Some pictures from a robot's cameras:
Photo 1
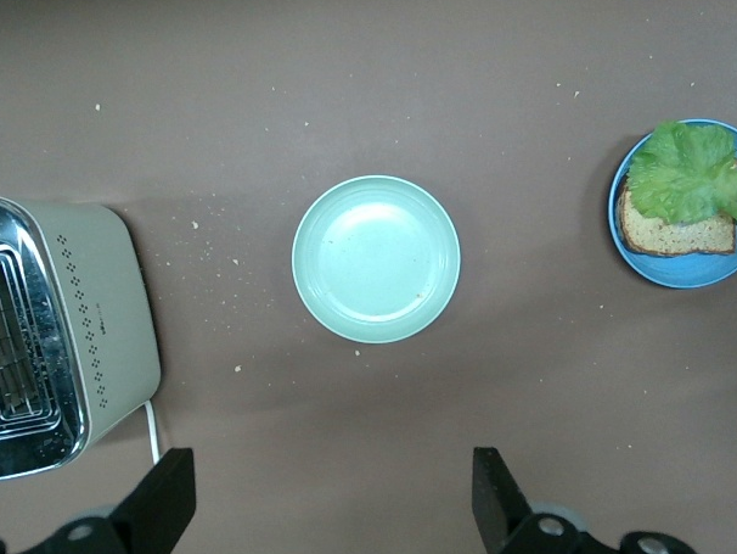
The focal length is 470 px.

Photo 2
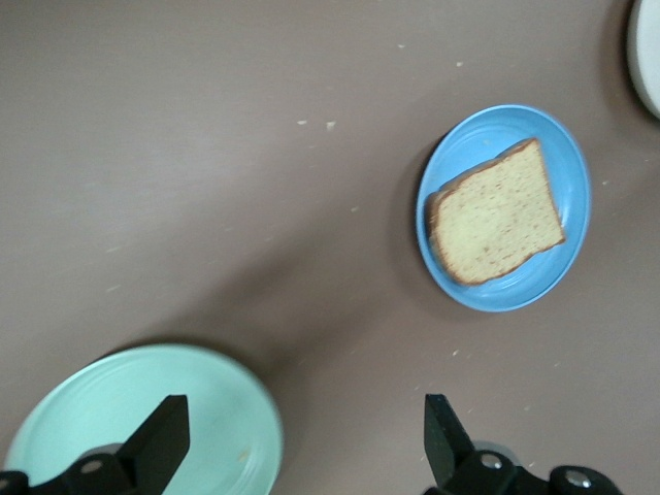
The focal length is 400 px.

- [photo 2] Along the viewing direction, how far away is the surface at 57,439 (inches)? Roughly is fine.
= 12
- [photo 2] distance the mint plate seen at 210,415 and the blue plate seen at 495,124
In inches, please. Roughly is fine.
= 15
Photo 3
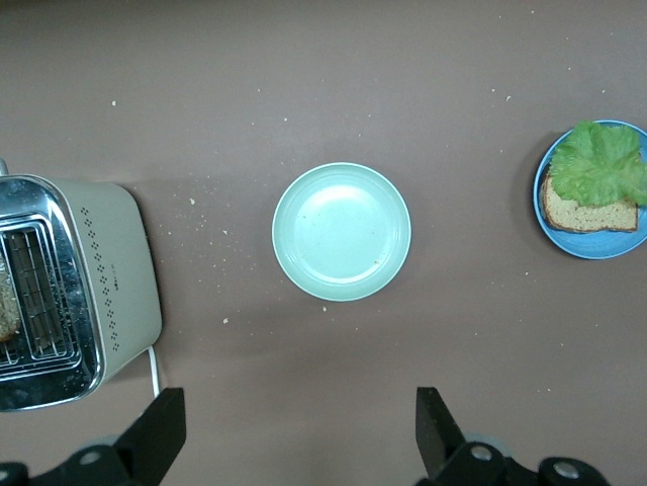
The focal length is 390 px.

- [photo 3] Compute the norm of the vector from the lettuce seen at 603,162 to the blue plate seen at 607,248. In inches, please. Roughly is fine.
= 5
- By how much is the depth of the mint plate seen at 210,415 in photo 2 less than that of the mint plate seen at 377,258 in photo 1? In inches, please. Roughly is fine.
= 9
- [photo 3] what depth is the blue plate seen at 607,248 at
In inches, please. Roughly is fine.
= 23
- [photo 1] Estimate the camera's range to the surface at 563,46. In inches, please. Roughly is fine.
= 22
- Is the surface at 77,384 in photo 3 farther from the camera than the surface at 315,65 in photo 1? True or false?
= false
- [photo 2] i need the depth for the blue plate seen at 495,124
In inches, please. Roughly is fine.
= 15
